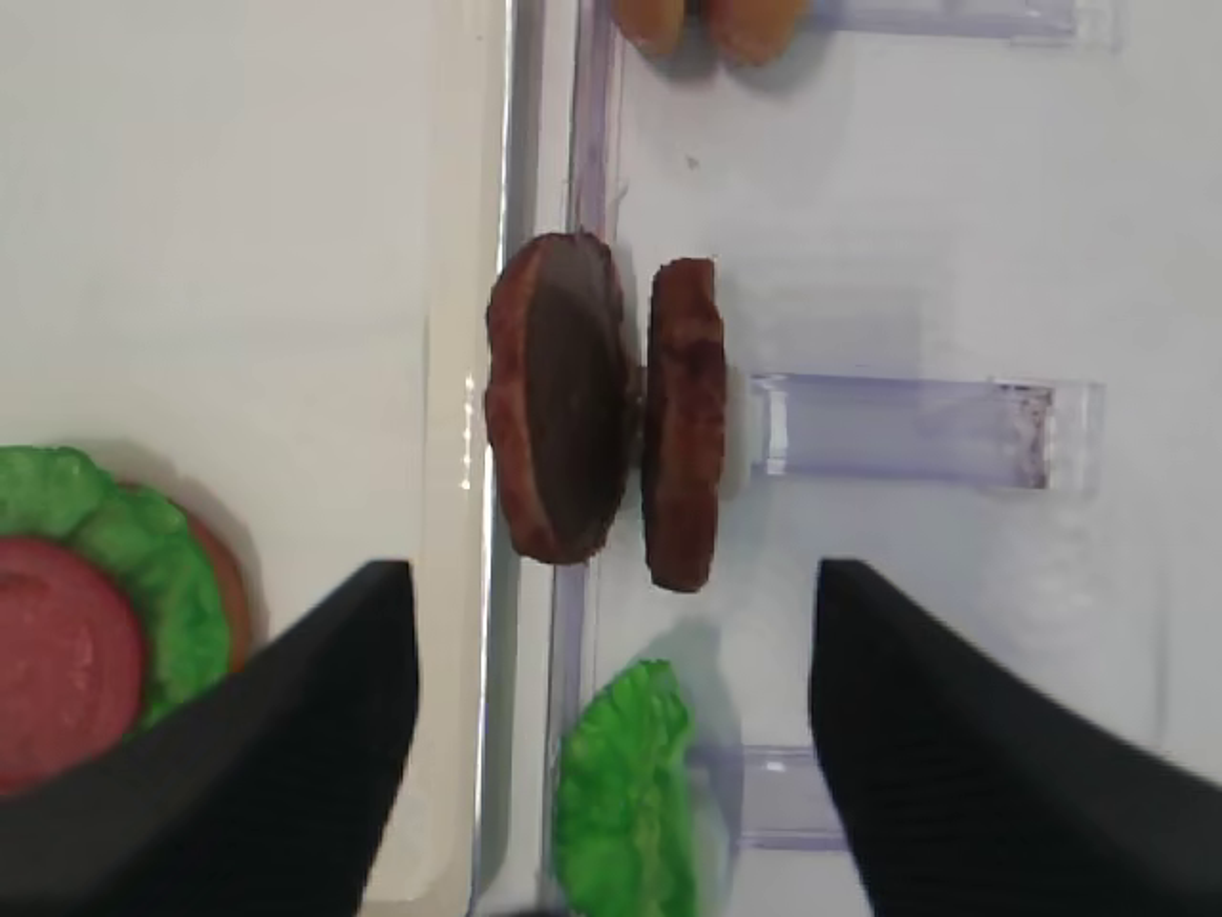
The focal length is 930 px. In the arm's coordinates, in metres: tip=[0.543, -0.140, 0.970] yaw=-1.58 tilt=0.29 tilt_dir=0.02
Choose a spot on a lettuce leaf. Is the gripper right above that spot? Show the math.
Lettuce leaf: at (621, 849)
Where the gripper would land: (615, 470)
Gap right in the picture: about 0.002 m
Gap up in the picture: about -0.126 m
Picture right, in the arm's axes = (cos(yaw), sin(yaw)) = (cos(-1.58), sin(-1.58)) = (-0.009, -1.000)
Picture up, in the arm's axes = (-sin(yaw), cos(yaw)) = (1.000, -0.009)
Move = gap right * picture right + gap up * picture up = 0.002 * (-0.009, -1.000) + (-0.126) * (1.000, -0.009) = (-0.126, -0.001) m
New position = tip + move = (0.543, -0.140) + (-0.126, -0.001) = (0.417, -0.141) m
Distance to move = sqrt((-0.126)^2 + (-0.001)^2) = 0.126 m
Lined up (within 0.02 m)? 0.126 >= 0.02, so no
